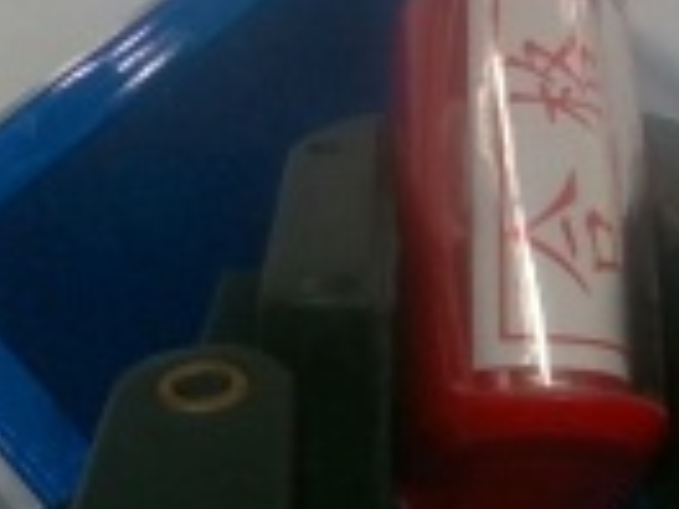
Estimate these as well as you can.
How far away does the spot at [563, 59] sit from the point where this was shot? Round it. Write numbers in words. Answer: Nine centimetres
When you look at this photo, can you tell me which of the two, the spot at [573, 367] or the spot at [660, 95], is positioned farther away from the camera that took it? Answer: The spot at [660, 95]
How much distance separates the camera from the red stamp at pixel [527, 203]? Round it. Write numbers in words. Answer: Eight centimetres
the spot at [583, 59] further from lens than the spot at [146, 115]
(yes/no) Answer: No
